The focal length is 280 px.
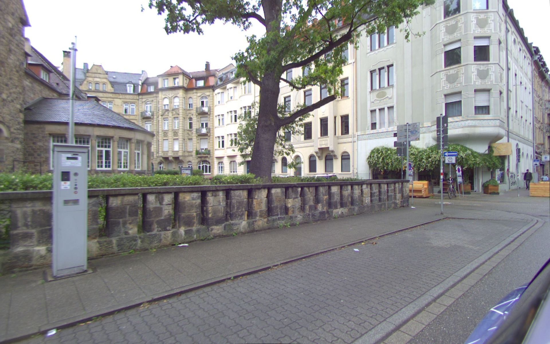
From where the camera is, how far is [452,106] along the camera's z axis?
2127cm

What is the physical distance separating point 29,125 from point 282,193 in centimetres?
2213

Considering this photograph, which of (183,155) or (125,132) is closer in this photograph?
(125,132)

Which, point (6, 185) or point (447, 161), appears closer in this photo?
point (6, 185)

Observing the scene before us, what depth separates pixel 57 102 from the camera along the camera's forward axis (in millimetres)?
24188

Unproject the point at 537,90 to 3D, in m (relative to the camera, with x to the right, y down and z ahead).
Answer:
(33.54, -9.50, 35.78)

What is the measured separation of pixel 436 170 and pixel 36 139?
32998 mm

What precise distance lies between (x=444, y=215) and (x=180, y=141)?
46.1m

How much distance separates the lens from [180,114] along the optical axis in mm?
49772

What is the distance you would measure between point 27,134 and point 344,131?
2679 cm

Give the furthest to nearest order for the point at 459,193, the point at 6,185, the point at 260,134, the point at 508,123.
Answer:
the point at 508,123
the point at 459,193
the point at 260,134
the point at 6,185

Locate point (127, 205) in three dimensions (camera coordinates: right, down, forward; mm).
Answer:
(-2479, 607, 4902)

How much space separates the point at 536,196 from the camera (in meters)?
18.5

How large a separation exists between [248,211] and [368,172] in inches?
874

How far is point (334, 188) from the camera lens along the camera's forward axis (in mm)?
8726

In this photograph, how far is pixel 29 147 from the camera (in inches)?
799

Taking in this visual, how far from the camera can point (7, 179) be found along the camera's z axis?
4397 mm

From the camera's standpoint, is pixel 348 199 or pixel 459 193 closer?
pixel 348 199

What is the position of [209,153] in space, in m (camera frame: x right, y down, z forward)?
(-10.67, -2.57, 49.28)

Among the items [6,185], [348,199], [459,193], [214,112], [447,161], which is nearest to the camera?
[6,185]

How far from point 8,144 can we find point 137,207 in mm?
17259

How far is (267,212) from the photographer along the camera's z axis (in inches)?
284

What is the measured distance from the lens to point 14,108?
1704 centimetres
